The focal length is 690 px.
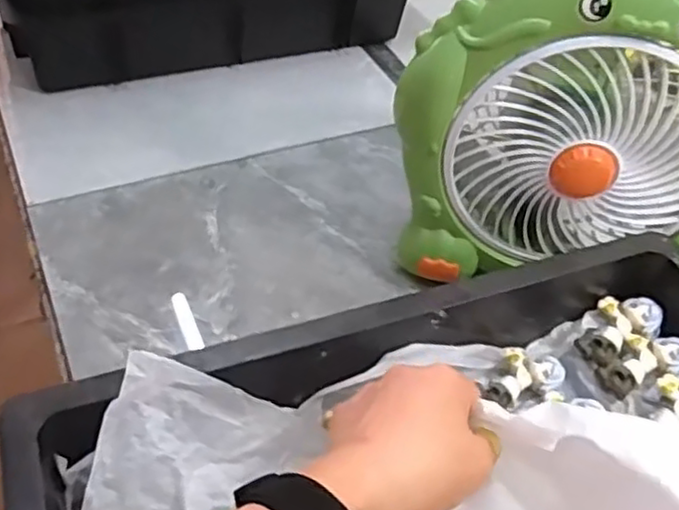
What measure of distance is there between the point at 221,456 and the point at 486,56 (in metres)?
0.28

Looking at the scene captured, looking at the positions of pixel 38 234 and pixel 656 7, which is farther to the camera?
pixel 38 234

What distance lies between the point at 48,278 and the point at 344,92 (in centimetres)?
34.9

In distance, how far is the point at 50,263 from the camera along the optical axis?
1.719 ft

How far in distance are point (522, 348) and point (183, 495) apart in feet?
0.84

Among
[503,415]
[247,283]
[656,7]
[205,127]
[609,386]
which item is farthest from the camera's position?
[205,127]

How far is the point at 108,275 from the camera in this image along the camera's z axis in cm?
52.3

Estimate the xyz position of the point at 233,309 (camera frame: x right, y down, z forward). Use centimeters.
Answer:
(-8.0, 4.0, 52.0)

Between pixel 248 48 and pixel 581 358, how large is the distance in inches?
17.32

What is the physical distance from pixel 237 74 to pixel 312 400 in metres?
0.40

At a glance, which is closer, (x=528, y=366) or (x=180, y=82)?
(x=528, y=366)

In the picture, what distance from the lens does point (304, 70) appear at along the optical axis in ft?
2.37

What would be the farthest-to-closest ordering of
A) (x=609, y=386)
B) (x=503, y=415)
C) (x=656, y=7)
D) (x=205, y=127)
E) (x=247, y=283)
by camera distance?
(x=205, y=127)
(x=247, y=283)
(x=609, y=386)
(x=656, y=7)
(x=503, y=415)

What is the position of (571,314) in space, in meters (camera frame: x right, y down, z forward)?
(0.167, 0.042, 0.509)

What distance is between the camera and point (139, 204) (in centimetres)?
57.6

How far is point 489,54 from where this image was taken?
16.84 inches

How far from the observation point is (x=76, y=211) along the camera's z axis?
1.857 ft

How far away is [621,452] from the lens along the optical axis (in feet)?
1.02

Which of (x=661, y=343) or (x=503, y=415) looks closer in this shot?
(x=503, y=415)

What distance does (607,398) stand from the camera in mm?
480

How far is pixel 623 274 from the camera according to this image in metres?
0.50

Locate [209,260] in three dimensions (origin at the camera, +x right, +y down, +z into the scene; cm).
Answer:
(-10.3, 0.4, 54.2)

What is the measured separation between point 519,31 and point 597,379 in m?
0.24
